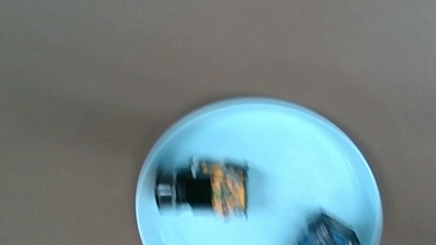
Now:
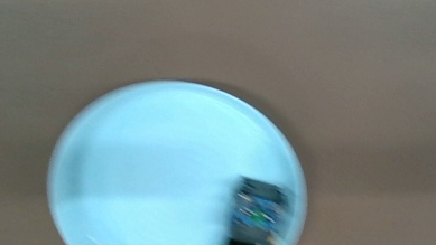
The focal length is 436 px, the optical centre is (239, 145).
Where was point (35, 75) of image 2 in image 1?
[159, 64]
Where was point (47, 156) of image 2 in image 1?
[144, 141]
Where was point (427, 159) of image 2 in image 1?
out of view
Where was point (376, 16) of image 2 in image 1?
out of view
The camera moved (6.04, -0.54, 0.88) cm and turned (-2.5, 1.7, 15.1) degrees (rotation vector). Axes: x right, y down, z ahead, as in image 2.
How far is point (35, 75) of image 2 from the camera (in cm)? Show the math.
Match in image 1: (159, 64)
Lens distortion: small
Without the rotation = (159, 64) rotated by (2.5, -1.7, -15.1) degrees = (124, 70)
Disparity in x = 124 - 35 = 89 px
Pixels from centre = 124 - 239 = -115 px
Depth = (focal length × move right - pixels from centre × move ahead) / disparity = (436 × 6.04 - (-115) × 0.88) / 89 = (2633.44 - (-101.2)) / 89 = 2734.64 / 89 = 30.7 cm
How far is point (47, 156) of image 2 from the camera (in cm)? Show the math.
Match in image 1: (144, 141)
Lens distortion: small
Without the rotation = (144, 141) rotated by (2.5, -1.7, -15.1) degrees = (130, 149)
Disparity in x = 130 - 47 = 83 px
Pixels from centre = 130 - 239 = -109 px
Depth = (focal length × move right - pixels from centre × move ahead) / disparity = (436 × 6.04 - (-109) × 0.88) / 83 = (2633.44 - (-95.92)) / 83 = 2729.36 / 83 = 32.9 cm
